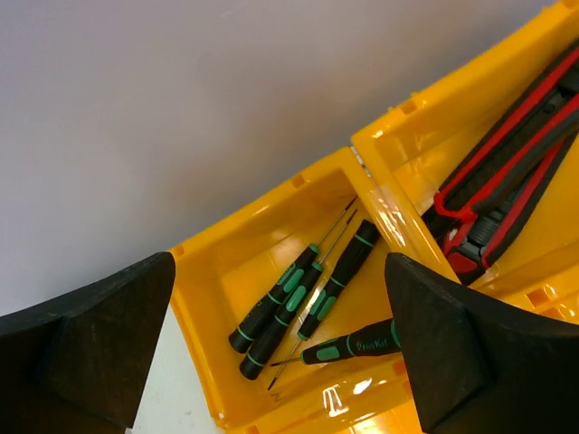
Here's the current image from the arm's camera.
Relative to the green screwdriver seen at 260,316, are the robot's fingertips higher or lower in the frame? higher
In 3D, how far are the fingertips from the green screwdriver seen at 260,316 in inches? 5.0
